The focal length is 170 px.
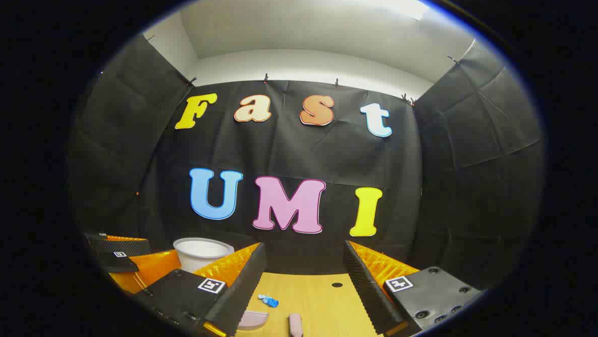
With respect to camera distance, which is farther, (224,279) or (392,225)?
(392,225)

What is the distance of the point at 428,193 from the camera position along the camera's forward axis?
684mm

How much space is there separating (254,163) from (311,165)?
11.17 inches

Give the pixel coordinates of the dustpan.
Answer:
(252, 319)

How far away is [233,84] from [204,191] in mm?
828

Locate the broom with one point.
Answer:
(295, 326)

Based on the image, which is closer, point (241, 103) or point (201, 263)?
point (201, 263)

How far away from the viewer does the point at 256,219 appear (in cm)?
70.7

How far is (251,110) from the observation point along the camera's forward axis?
86.8cm

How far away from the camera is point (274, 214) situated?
0.715 metres

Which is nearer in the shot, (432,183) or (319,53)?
(432,183)

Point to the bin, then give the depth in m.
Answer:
(201,252), 0.455 m

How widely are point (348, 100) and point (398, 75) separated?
4.484ft

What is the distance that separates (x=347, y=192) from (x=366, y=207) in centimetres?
13.5

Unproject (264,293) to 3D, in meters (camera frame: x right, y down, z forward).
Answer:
(-0.148, 0.574, 0.454)

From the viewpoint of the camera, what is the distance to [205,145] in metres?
0.789

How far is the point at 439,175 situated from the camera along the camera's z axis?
626 mm

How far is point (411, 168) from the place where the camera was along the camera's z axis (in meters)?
0.783

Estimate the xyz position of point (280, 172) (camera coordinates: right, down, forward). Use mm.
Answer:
(-89, 22, 767)

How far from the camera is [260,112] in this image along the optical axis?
863 mm
